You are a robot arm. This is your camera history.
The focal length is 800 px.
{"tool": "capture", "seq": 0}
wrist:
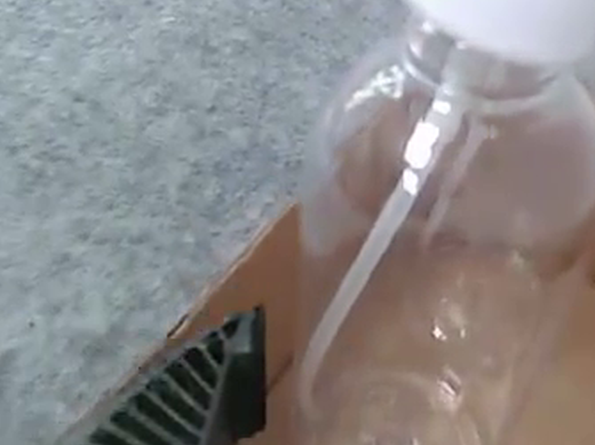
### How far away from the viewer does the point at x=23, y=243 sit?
About 208mm

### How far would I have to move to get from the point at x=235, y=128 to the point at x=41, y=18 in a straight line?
About 89mm

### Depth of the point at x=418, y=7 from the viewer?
About 89mm

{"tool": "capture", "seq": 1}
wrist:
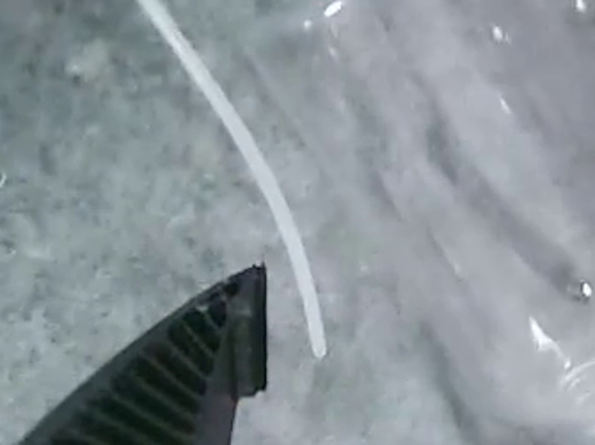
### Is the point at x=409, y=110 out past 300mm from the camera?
No

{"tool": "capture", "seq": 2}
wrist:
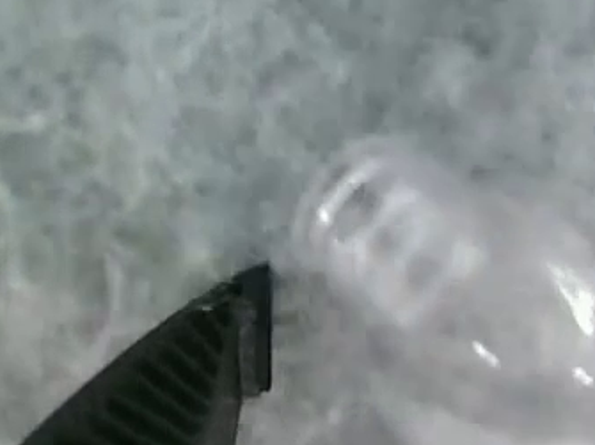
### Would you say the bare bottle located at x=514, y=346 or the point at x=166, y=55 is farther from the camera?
The bare bottle located at x=514, y=346

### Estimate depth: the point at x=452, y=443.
About 144mm

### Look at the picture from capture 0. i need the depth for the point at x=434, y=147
About 101mm

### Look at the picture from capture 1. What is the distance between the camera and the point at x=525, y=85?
About 156mm

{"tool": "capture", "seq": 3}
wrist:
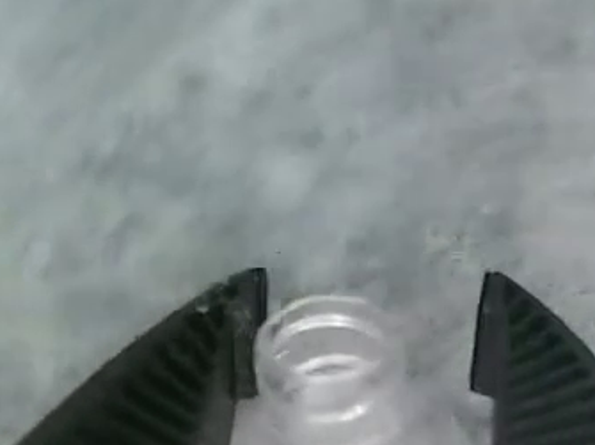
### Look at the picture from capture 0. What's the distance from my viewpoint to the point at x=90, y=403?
About 178mm

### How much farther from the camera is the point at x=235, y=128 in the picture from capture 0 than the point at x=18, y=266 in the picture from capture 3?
125mm

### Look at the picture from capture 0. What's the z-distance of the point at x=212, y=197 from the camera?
About 222mm

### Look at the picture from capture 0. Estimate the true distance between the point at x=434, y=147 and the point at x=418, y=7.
About 20mm

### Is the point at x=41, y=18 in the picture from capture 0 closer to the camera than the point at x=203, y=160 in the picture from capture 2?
No

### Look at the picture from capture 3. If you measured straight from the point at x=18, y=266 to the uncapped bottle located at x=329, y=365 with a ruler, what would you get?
About 50mm

